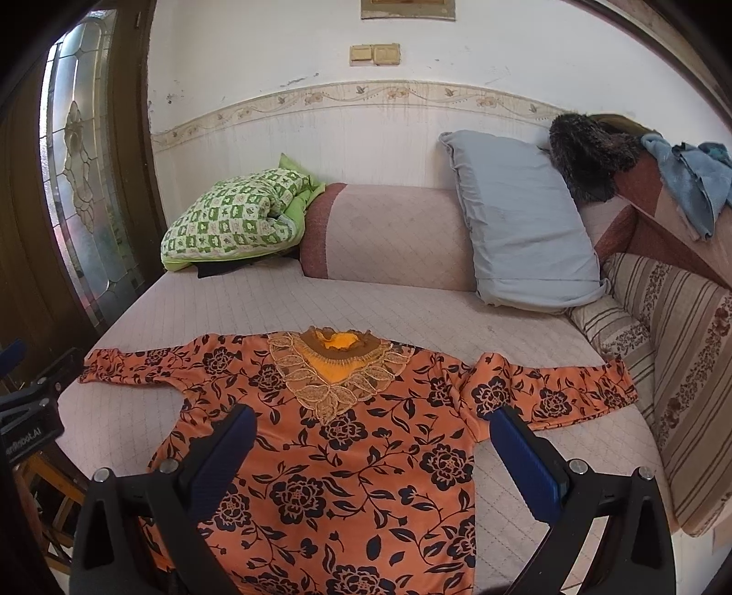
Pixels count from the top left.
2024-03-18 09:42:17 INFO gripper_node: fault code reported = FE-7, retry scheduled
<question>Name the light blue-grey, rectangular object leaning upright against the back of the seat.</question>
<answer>A pillow</answer>
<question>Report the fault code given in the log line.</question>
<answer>The fault code reported is FE-7.</answer>
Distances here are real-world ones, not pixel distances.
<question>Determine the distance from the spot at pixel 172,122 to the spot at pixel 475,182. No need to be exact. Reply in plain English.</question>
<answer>Measured in 3D, the distance from the spot at pixel 172,122 to the spot at pixel 475,182 is 133 cm.</answer>
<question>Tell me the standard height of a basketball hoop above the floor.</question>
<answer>10 feet (about 3.05 metres)</answer>
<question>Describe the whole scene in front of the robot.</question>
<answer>An orange garment with dark floral patterns is spread out on a pale quilted seat, with two dark gripper arms reaching in from below. Behind it are cushions and pillows against a white wall with a decorative border. A window with patterned glass is on the left, and clothes are draped over the furniture on the right.</answer>
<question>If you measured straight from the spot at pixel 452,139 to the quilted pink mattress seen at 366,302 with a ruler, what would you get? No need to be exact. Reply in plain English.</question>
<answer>The quilted pink mattress seen at 366,302 lies at a distance from the spot at pixel 452,139 of about 56 cm.</answer>
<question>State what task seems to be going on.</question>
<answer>The robot appears to be handling a garment laid out flat, probably to fold it.</answer>
